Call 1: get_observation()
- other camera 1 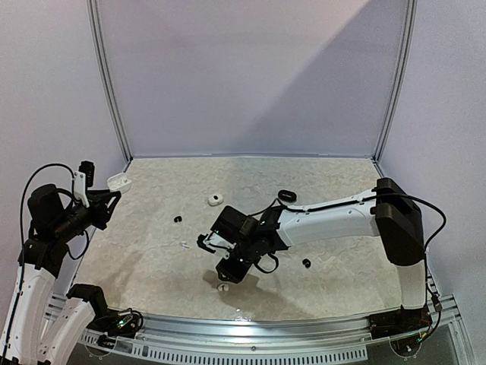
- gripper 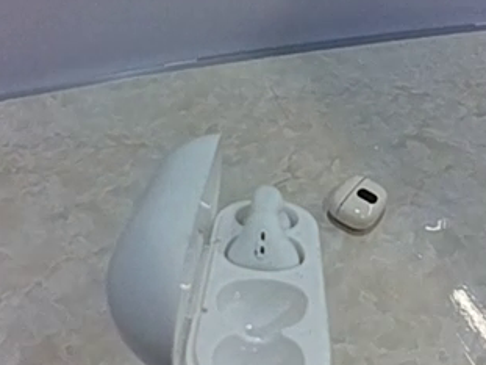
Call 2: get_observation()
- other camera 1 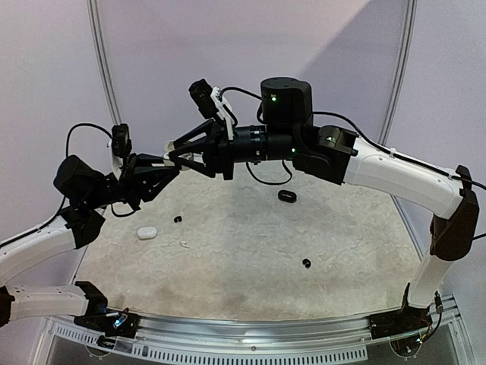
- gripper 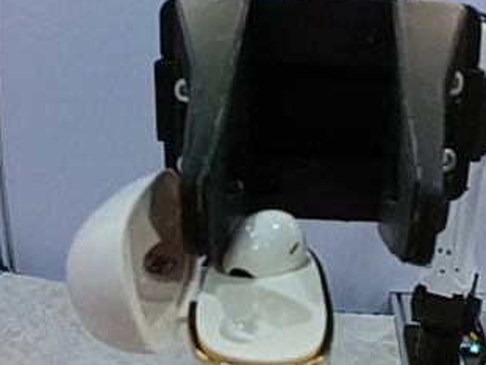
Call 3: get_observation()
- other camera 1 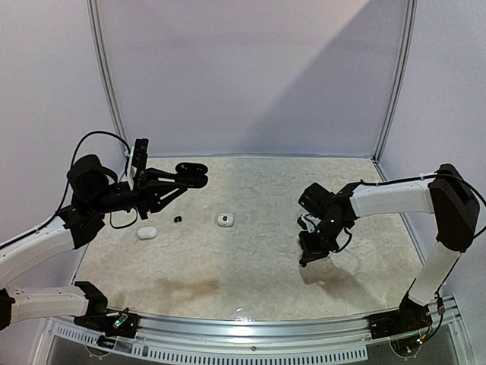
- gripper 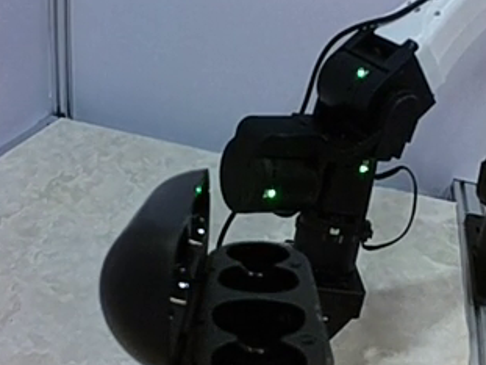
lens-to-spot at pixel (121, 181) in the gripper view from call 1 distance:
49.2 cm
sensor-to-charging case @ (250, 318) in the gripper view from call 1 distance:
8.9 cm
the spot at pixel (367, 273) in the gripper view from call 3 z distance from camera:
62.8 cm
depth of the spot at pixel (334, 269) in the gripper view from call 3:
43.3 cm
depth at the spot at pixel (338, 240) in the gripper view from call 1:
45.3 cm
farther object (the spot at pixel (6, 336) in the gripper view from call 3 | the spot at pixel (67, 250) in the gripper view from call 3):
the spot at pixel (67, 250) in the gripper view from call 3
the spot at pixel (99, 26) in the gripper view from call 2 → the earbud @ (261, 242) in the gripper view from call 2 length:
83.4 cm
